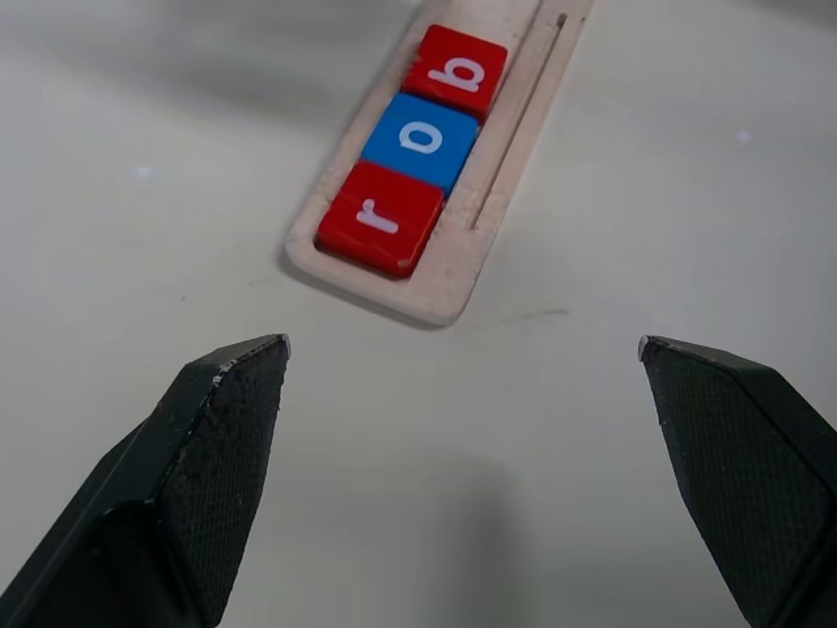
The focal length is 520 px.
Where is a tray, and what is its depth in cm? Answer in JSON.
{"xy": [451, 268], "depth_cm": 15.7}
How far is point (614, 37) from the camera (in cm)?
20.4
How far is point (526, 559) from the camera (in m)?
0.128
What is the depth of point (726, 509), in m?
0.074
